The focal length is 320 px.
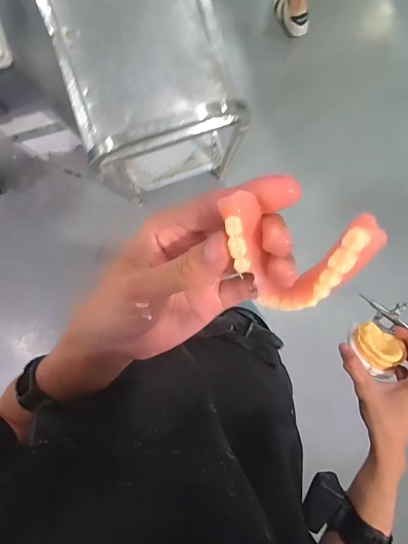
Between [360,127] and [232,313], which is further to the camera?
[360,127]

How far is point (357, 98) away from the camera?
1.550 meters

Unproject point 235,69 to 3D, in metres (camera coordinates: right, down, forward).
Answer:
(0.155, -0.985, 1.566)

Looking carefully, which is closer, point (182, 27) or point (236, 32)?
point (182, 27)

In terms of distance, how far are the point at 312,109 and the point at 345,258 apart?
176.6 cm

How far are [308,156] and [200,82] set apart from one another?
101.0 centimetres

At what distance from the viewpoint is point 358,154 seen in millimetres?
1491

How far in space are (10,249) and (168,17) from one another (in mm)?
1191

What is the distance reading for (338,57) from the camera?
5.133ft

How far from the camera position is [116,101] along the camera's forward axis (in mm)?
813

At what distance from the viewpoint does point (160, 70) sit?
2.673ft

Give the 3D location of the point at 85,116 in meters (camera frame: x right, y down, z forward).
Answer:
(-0.288, -0.378, 0.782)

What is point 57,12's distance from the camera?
2.618 feet

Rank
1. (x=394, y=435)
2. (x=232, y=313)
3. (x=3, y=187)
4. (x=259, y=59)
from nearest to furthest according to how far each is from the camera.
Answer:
(x=394, y=435)
(x=232, y=313)
(x=3, y=187)
(x=259, y=59)

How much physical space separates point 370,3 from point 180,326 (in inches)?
82.99

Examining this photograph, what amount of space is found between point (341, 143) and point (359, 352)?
1.407 m

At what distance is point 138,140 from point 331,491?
2.091ft

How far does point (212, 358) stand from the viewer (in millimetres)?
455

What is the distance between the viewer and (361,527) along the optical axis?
1.218 ft

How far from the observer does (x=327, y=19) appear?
5.197 feet

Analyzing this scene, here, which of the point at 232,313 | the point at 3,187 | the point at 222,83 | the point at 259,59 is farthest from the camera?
the point at 259,59

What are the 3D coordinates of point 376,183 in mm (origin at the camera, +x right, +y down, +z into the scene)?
(802, -413, 1492)
